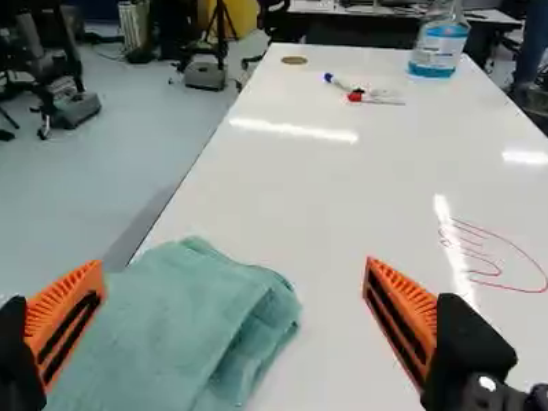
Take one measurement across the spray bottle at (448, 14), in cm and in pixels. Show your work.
Actual span ≈ 9.0 cm
Edge pixels: (430, 8), (466, 20)
Span in the image = √((466 − 430)² + (20 − 8)²) = 38 px
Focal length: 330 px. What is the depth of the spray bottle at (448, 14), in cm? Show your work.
Depth = focal length × actual span / span in the image = 330 × 9.0 / 38 = 78.2 cm
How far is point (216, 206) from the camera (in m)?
0.444
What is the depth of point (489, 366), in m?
0.106
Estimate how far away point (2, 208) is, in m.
1.624
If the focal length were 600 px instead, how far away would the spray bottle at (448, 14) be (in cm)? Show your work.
Depth = focal length × actual span / span in the image = 600 × 9.0 / 38 = 142.1 cm
